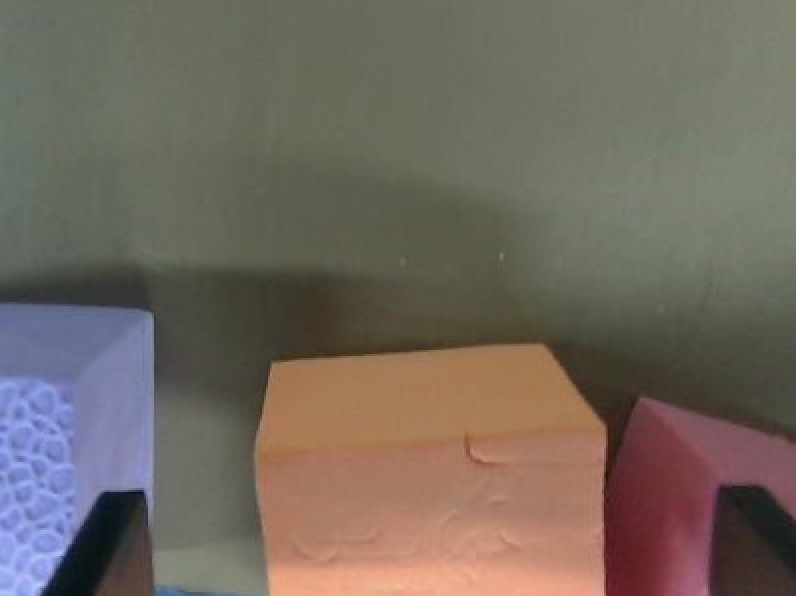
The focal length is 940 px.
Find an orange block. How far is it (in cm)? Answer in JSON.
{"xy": [431, 481], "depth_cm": 15.9}
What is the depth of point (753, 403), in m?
0.217
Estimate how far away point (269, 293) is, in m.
0.211
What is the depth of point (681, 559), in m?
0.171
